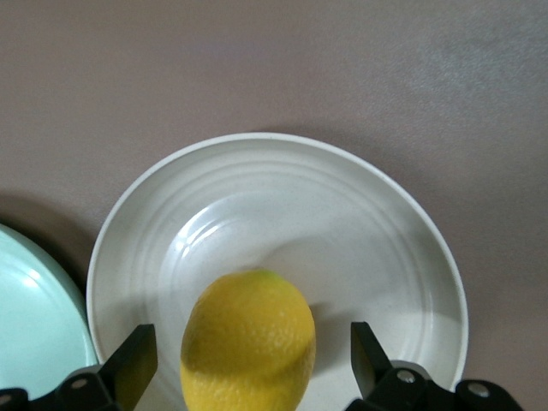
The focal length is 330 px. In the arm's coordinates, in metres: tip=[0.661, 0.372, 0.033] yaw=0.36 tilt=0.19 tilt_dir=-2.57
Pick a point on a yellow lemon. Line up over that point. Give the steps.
Yellow lemon: at (249, 343)
Where the gripper would land: (254, 327)
Gap right in the image ≈ 0.006 m
Gap up in the image ≈ 0.011 m (as if seen from straight overhead; perspective puts the point's pixel below the landing spot)
Image right, in the arm's axes = (cos(yaw), sin(yaw)) = (cos(0.36), sin(0.36)) = (0.936, 0.352)
Image up, in the arm's axes = (-sin(yaw), cos(yaw)) = (-0.352, 0.936)
Move = gap right · image right + gap up · image up = 0.006 · (0.936, 0.352) + 0.011 · (-0.352, 0.936) = (0.002, 0.012) m
New position = tip + move = (0.661, 0.372) + (0.002, 0.012) = (0.663, 0.384) m
Length of the move = √(0.002² + 0.012²) = 0.012 m
Lined up before the move (within 0.02 m)? 0.012 < 0.02, so yes
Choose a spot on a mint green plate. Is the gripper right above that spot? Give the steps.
Mint green plate: at (34, 318)
Where the gripper would land: (254, 327)
Gap right in the image ≈ -0.158 m
Gap up in the image ≈ -0.022 m (as if seen from straight overhead; perspective puts the point's pixel above the landing spot)
Image right, in the arm's axes = (cos(yaw), sin(yaw)) = (cos(0.36), sin(0.36)) = (0.936, 0.352)
Image up, in the arm's axes = (-sin(yaw), cos(yaw)) = (-0.352, 0.936)
Move = gap right · image right + gap up · image up = -0.158 · (0.936, 0.352) + (-0.022) · (-0.352, 0.936) = (-0.140, -0.076) m
New position = tip + move = (0.661, 0.372) + (-0.140, -0.076) = (0.521, 0.296) m
Length of the move = √((-0.140)² + (-0.076)²) = 0.159 m
Lined up (within 0.02 m)? 0.159 ≥ 0.02, so no
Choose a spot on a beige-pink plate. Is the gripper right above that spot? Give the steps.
Beige-pink plate: at (342, 223)
Where the gripper would land: (254, 327)
Gap right in the image ≈ 0.043 m
Gap up in the image ≈ 0.049 m
Image right, in the arm's axes = (cos(yaw), sin(yaw)) = (cos(0.36), sin(0.36)) = (0.936, 0.352)
Image up, in the arm's axes = (-sin(yaw), cos(yaw)) = (-0.352, 0.936)
Move = gap right · image right + gap up · image up = 0.043 · (0.936, 0.352) + 0.049 · (-0.352, 0.936) = (0.023, 0.061) m
New position = tip + move = (0.661, 0.372) + (0.023, 0.061) = (0.684, 0.433) m
Length of the move = √(0.023² + 0.061²) = 0.065 m
Lined up (within 0.02 m)? 0.065 ≥ 0.02, so no
